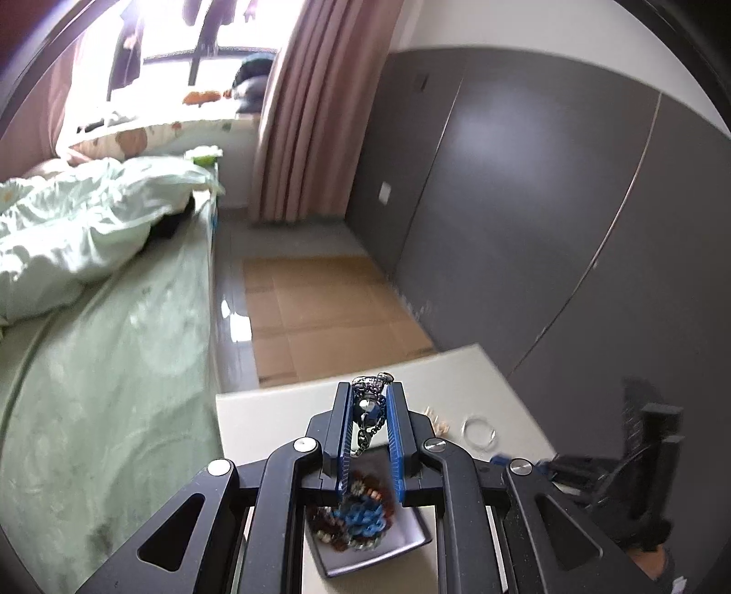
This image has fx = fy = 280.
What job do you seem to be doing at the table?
Sorting or picking up jewelry
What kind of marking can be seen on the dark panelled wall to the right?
Thin, pale lines run along the dark wall, dividing it into panels.
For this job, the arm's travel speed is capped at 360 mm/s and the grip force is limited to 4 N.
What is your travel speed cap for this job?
360 mm/s
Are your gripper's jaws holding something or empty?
They are closed around a shiny beaded piece of jewelry.
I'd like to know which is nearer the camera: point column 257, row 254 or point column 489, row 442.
point column 489, row 442
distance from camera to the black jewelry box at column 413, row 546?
182mm
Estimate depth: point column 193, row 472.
218mm
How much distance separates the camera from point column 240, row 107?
1060mm
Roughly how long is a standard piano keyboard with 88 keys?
A standard 88-key piano keyboard is about 1.2 metres long.
